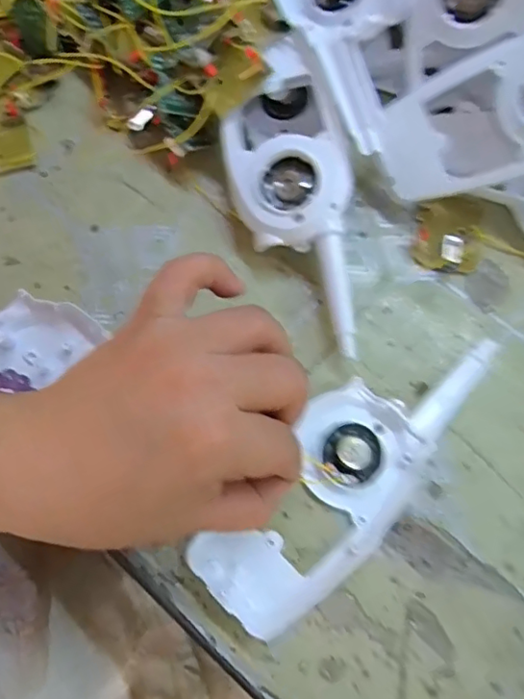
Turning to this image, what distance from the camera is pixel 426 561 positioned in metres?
0.261

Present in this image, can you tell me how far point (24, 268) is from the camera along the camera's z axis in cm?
29.4

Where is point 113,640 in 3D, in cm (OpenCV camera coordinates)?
(-8.3, 16.1, 32.4)

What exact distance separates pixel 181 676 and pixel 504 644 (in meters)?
0.185

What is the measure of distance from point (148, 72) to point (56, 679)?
31.8cm

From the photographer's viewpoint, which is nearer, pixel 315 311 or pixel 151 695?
pixel 315 311

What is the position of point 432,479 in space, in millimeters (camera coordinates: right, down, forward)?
(77, 58, 269)

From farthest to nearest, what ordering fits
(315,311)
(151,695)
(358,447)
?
(151,695)
(315,311)
(358,447)

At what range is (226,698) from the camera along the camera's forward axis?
0.365 meters

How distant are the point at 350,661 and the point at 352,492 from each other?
6.8 centimetres

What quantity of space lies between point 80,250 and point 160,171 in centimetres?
6.4

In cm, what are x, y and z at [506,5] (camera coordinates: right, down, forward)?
(10.8, -15.2, 24.8)

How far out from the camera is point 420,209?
0.982 feet

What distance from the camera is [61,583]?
335 millimetres

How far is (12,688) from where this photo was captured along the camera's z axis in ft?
0.929

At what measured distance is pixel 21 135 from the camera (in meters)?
0.308

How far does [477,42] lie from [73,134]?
8.40 inches

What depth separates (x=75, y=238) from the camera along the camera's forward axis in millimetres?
299

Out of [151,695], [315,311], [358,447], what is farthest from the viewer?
[151,695]

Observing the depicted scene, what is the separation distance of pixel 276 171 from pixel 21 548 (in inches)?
10.16

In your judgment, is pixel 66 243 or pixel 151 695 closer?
pixel 66 243

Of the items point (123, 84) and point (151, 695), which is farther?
point (151, 695)

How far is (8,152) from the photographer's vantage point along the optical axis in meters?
0.305
